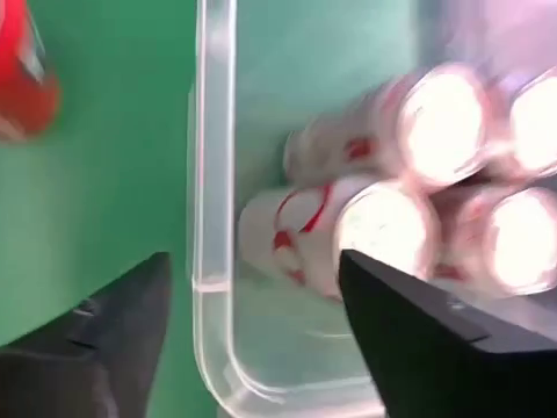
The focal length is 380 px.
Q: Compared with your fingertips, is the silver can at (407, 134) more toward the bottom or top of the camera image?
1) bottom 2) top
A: 2
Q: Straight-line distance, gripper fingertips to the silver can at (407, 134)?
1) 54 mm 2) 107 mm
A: 2
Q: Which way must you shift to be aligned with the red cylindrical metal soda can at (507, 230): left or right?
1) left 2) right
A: 2
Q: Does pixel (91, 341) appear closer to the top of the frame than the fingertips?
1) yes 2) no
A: 2
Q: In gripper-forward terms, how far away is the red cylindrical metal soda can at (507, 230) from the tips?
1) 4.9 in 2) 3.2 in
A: 2
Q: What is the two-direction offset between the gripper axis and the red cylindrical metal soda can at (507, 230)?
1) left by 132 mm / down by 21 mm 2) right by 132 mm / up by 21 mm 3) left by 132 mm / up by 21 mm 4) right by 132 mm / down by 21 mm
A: 4
